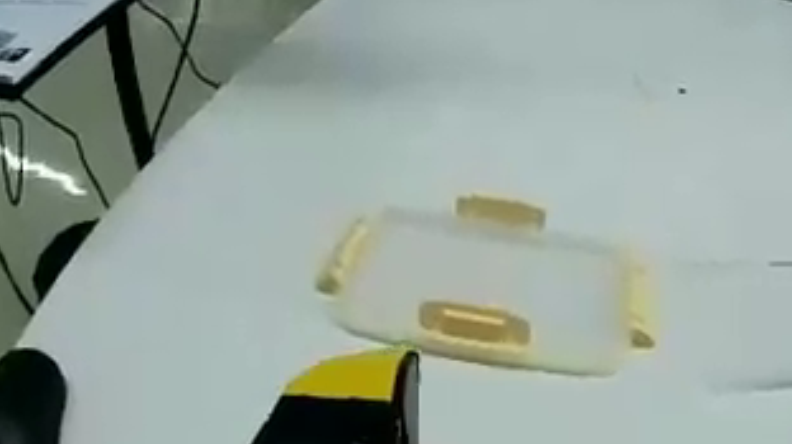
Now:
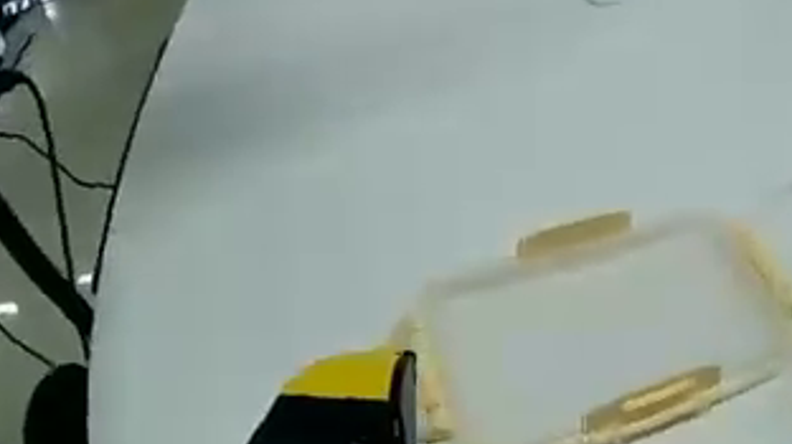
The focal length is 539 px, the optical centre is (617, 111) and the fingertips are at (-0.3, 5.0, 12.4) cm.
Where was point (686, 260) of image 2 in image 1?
[571, 268]
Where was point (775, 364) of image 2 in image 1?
[596, 366]
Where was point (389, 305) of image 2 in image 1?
[353, 207]
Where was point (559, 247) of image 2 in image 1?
[485, 218]
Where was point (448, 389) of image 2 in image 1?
[355, 265]
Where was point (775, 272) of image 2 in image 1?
[636, 306]
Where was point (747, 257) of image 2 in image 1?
[622, 287]
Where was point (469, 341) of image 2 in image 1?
[391, 251]
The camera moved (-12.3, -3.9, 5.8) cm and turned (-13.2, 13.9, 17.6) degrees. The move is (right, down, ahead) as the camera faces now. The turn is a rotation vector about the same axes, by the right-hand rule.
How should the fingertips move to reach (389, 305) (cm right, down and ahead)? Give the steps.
Same point in image 1: (353, 207)
Lens distortion: noticeable, but triangulation still works here
Without the rotation = (353, 207) rotated by (13.2, -13.9, -17.6) degrees = (210, 194)
Shift in x = 210 - 389 = -179 px
Pixels from centre = 210 - 617 = -407 px
Depth = (focal length × move right - pixels from centre × move ahead) / shift = (539 × (-12.3) - (-407) × 5.8) / (-179) = (-6629.7 - (-2360.6)) / (-179) = -4269.1 / (-179) = 23.8 cm
Right of the camera ≈ -11.4 cm
Down from the camera ≈ 9.7 cm
From the fingertips = (right, down, depth) - fingertips = (-11.4, 9.7, 23.8) - (-0.3, 5.0, 12.4) = (-11.1, 4.7, 11.4) cm
Would closing now pinch that exact spot? no
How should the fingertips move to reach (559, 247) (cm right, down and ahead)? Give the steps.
Same point in image 1: (485, 218)
Lens distortion: small
Without the rotation = (485, 218) rotated by (13.2, -13.9, -17.6) degrees = (366, 155)
Shift in x = 366 - 559 = -193 px
Pixels from centre = 366 - 617 = -251 px
Depth = (focal length × move right - pixels from centre × move ahead) / shift = (539 × (-12.3) - (-251) × 5.8) / (-193) = (-6629.7 - (-1455.8)) / (-193) = -5173.9 / (-193) = 26.8 cm
Right of the camera ≈ -2.9 cm
Down from the camera ≈ 7.0 cm
From the fingertips = (right, down, depth) - fingertips = (-2.9, 7.0, 26.8) - (-0.3, 5.0, 12.4) = (-2.6, 2.0, 14.4) cm
Would closing now pinch that exact spot? no
